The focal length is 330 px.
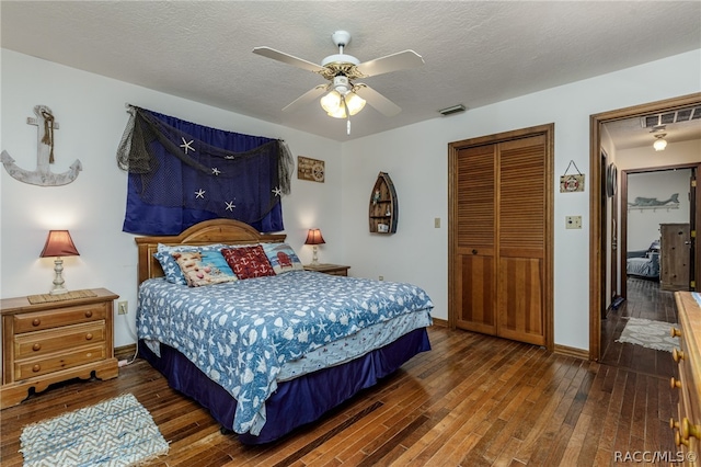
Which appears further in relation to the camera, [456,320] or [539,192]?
[456,320]

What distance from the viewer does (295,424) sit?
192 centimetres

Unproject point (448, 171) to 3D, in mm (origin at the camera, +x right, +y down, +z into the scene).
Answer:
(1205, -761, 4059)

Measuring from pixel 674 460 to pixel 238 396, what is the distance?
228cm

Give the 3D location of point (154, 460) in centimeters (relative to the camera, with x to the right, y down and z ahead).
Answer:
(-103, 120, 174)

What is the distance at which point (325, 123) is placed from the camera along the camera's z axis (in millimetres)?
4371

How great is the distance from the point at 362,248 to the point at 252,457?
3.52m

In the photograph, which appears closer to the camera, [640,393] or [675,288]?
[640,393]

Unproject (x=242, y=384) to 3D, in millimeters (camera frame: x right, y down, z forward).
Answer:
(-567, 792, 1736)

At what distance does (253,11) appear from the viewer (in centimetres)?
209

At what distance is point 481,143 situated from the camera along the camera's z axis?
3770 mm

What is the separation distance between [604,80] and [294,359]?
11.6 feet

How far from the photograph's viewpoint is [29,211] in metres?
2.68

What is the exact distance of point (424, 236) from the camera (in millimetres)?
4324

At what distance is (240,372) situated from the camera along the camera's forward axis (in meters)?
1.78

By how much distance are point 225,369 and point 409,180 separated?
132 inches

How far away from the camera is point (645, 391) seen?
244 cm

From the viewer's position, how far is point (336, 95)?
238 cm

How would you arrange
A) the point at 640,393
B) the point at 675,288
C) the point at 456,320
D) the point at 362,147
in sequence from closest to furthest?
the point at 640,393 → the point at 456,320 → the point at 362,147 → the point at 675,288

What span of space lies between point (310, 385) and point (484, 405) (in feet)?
4.07

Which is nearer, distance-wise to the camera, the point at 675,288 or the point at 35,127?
the point at 35,127

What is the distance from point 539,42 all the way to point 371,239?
312 centimetres

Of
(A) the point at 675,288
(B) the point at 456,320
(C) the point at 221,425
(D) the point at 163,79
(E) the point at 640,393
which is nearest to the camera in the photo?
(C) the point at 221,425
